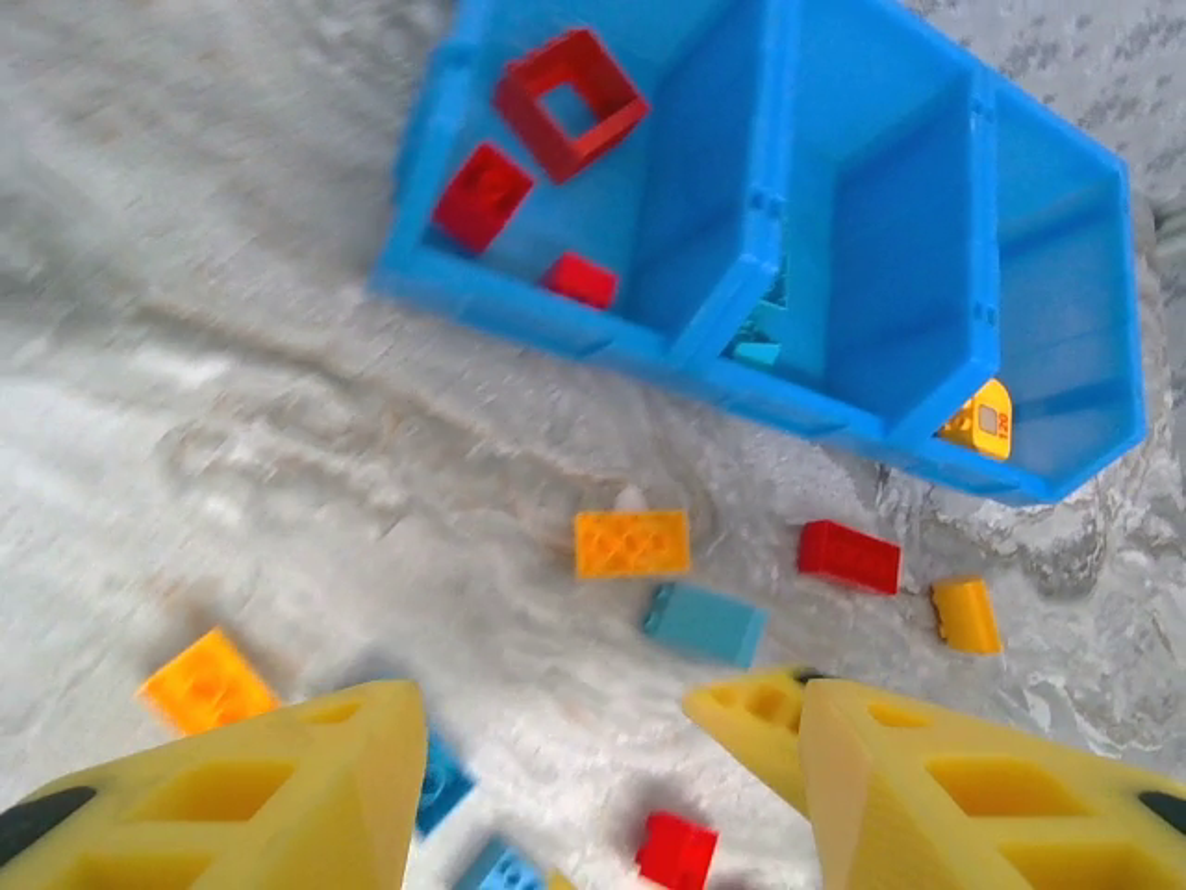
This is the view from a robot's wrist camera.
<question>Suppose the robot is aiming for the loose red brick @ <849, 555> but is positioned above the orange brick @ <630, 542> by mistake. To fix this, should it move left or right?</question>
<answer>Right</answer>
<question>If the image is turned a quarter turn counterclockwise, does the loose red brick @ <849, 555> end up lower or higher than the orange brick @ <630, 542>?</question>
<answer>Higher</answer>
